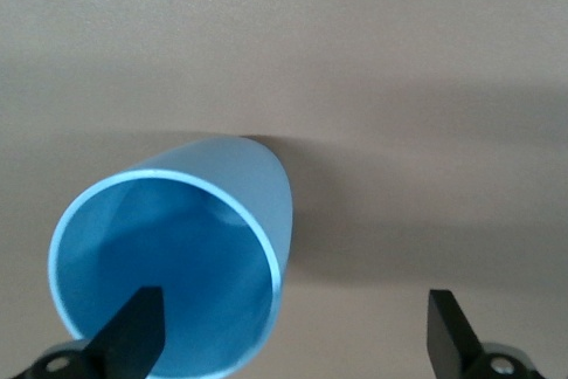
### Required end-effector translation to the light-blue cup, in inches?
2.4 inches to the left, 0.2 inches up, 3.2 inches forward

